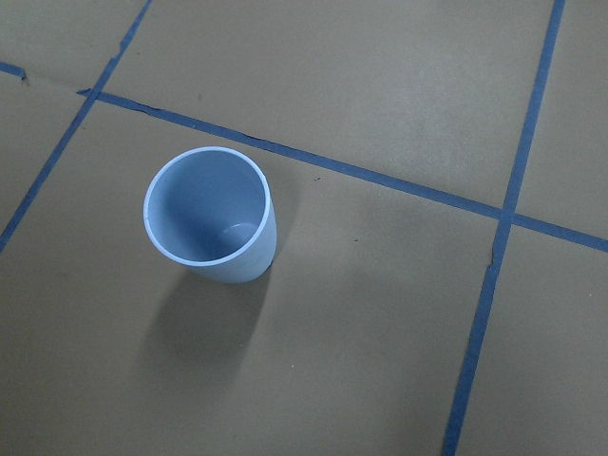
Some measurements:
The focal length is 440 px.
How far from the camera would you say the spot at pixel (287, 176) is, in metres? Answer in a sentence.
The spot at pixel (287, 176) lies at roughly 0.387 metres from the camera.
What's the depth of the spot at pixel (475, 343) in this frame, in metres? Answer in a sentence.
Measured from the camera, the spot at pixel (475, 343) is 0.329 metres away.
depth of the spot at pixel (572, 91)
(in metres) Answer in a sentence.
The estimated depth of the spot at pixel (572, 91) from the camera is 0.395 metres.
In this picture, how far from the camera is the spot at pixel (222, 228), in metres? Answer in a sentence.
Relative to the camera, the spot at pixel (222, 228) sits at a depth of 0.369 metres.
